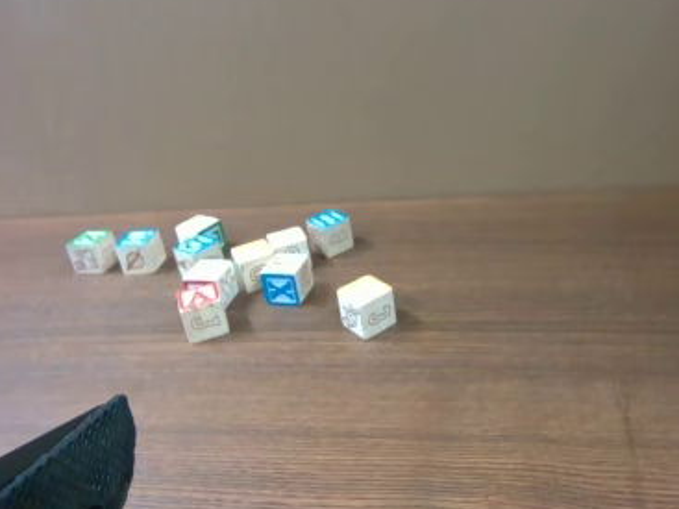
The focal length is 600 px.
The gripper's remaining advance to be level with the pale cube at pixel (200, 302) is 29.5 centimetres.
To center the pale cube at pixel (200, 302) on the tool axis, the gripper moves 16.3 centimetres left and 16.7 centimetres down.
